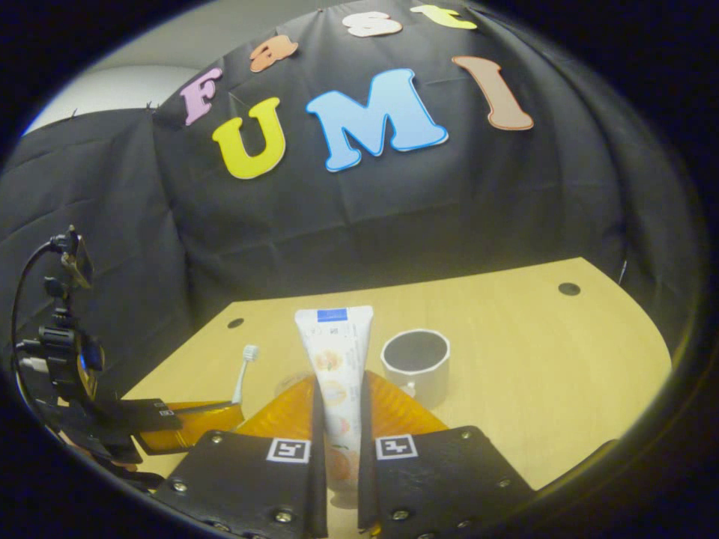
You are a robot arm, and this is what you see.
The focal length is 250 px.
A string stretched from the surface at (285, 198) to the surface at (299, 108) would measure 342 mm.
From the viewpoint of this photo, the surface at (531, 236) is 553 mm away.
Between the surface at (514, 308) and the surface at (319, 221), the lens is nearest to the surface at (514, 308).
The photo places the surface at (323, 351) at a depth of 132 mm.
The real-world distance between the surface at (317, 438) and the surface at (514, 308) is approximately 447 mm.
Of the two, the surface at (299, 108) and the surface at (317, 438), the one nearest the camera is the surface at (317, 438).
